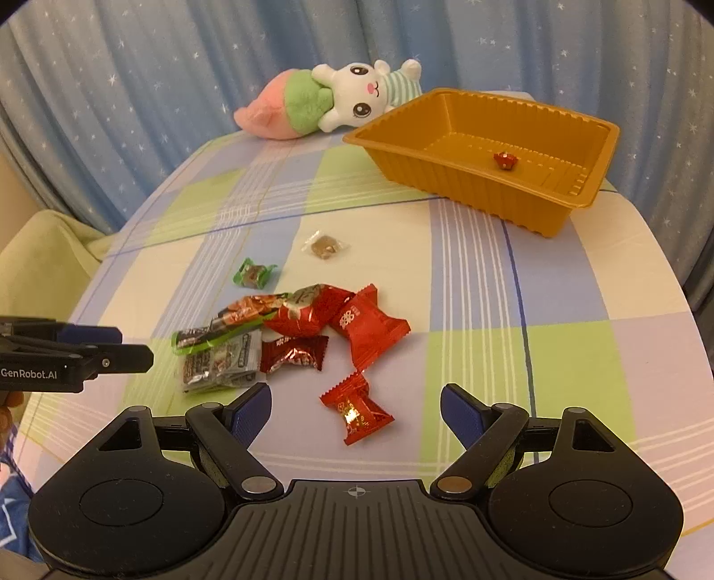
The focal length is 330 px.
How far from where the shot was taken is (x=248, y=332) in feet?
0.88

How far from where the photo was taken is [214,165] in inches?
23.55

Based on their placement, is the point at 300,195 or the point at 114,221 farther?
the point at 114,221

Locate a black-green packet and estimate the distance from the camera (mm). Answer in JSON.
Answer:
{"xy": [219, 328], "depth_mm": 262}

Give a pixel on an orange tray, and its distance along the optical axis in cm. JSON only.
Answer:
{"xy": [446, 167], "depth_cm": 28.5}

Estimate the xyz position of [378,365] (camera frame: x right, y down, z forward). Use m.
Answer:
(0.016, 0.041, 0.241)

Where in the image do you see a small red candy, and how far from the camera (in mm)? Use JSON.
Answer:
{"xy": [355, 408], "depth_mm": 204}

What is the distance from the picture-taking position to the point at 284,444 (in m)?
0.22

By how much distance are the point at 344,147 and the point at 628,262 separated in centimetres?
42.5

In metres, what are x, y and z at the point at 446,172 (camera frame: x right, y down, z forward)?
(0.086, -0.130, 0.293)

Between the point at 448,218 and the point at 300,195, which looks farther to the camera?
the point at 300,195

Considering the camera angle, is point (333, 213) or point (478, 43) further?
point (478, 43)

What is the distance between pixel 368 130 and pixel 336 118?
0.19 meters

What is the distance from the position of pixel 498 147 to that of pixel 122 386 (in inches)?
21.51

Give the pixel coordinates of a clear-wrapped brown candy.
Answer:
[324, 246]

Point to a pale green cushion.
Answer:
(39, 250)

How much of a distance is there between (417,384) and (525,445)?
0.14 metres

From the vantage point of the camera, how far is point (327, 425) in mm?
220

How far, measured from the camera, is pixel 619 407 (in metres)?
0.17

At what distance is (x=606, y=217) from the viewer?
0.890 ft

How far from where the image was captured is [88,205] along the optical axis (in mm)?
1003

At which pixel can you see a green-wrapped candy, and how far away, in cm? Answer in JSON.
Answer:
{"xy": [253, 273], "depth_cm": 32.1}

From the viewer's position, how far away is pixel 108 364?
0.531 feet
